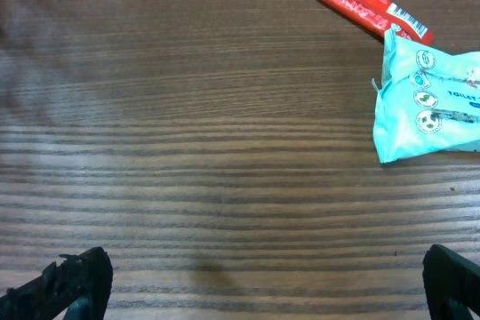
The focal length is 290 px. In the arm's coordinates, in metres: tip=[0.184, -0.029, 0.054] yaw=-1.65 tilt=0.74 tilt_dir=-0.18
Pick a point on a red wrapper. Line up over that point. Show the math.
Red wrapper: at (375, 13)
Where the gripper would land: (261, 254)
Error right in the image ≈ 0.077 m
Error up in the image ≈ 0.165 m
Image right, in the arm's axes = (cos(yaw), sin(yaw)) = (cos(-1.65), sin(-1.65)) = (-0.079, -0.997)
Image up, in the arm's axes = (-sin(yaw), cos(yaw)) = (0.997, -0.079)
Move = error right × image right + error up × image up = 0.077 × (-0.079, -0.997) + 0.165 × (0.997, -0.079) = (0.158, -0.090) m
New position = tip + move = (0.184, -0.029) + (0.158, -0.090) = (0.342, -0.119) m
Distance to move = √(0.158² + (-0.090)²) = 0.182 m
Already lined up (within 0.02 m)? 0.182 ≥ 0.02, so no
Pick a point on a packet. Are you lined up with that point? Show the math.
Packet: at (470, 101)
Where the gripper would land: (261, 254)
Error right in the image ≈ 0.121 m
Error up in the image ≈ 0.088 m
Image right, in the arm's axes = (cos(yaw), sin(yaw)) = (cos(-1.65), sin(-1.65)) = (-0.079, -0.997)
Image up, in the arm's axes = (-sin(yaw), cos(yaw)) = (0.997, -0.079)
Move = error right × image right + error up × image up = 0.121 × (-0.079, -0.997) + 0.088 × (0.997, -0.079) = (0.078, -0.128) m
New position = tip + move = (0.184, -0.029) + (0.078, -0.128) = (0.262, -0.157) m
Distance to move = √(0.078² + (-0.128)²) = 0.150 m
Lined up (within 0.02 m)? 0.150 ≥ 0.02, so no
